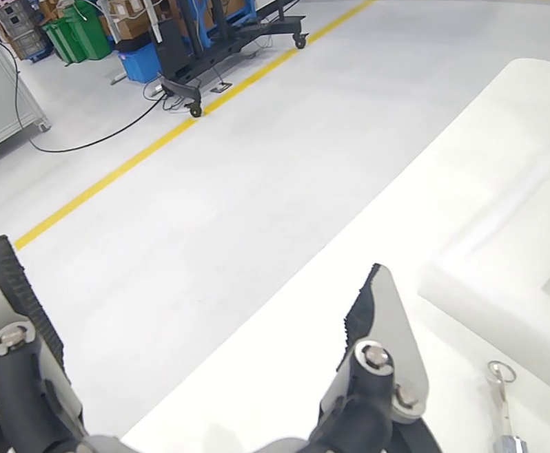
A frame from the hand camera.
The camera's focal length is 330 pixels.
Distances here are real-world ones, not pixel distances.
| distance between the spot at [265, 175] and the spot at [145, 59] | 1.85 m |
| the spot at [167, 239] distance from lens | 1.31 m |
| the spot at [265, 175] camera distance | 1.51 m |
| the spot at [406, 437] depth | 0.08 m |
| direct distance the spot at [68, 151]–the spot at [36, 50] | 3.72 m |
| the spot at [68, 151] camera distance | 2.05 m |
| the spot at [36, 50] minus the spot at [145, 59] depth | 1.73 m |
